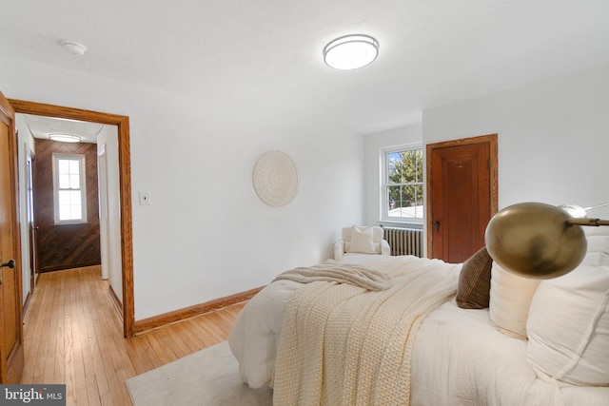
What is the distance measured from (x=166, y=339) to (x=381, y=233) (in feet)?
9.88

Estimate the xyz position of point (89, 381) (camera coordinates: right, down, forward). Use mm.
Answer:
(-1505, 1255, 1953)

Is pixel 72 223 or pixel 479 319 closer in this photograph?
pixel 479 319

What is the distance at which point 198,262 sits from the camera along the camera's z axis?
308 cm

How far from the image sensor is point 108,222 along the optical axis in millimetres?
3902

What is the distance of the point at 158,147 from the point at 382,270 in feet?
7.88

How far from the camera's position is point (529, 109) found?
285 centimetres

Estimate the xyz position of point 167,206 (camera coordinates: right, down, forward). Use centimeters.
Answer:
(-140, 4, 286)

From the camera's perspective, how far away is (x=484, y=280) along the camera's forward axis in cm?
141

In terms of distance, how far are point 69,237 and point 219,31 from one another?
17.2 feet

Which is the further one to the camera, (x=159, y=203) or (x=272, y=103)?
(x=272, y=103)

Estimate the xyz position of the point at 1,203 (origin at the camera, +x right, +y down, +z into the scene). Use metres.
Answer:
(-1.84, 0.01, 1.69)

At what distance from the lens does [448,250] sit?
3.46 m

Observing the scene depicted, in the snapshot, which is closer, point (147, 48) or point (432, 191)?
point (147, 48)

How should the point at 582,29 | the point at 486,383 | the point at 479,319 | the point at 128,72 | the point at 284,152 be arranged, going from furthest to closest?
the point at 284,152, the point at 128,72, the point at 582,29, the point at 479,319, the point at 486,383

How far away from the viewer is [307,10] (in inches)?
64.6

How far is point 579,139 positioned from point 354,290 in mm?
2691

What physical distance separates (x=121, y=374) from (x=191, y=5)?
2525mm

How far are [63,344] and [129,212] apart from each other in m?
1.26

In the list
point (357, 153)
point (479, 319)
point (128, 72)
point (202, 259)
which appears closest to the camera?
point (479, 319)

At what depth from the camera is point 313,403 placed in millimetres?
1349

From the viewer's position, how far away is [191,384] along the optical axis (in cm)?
191

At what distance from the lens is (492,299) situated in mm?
1276
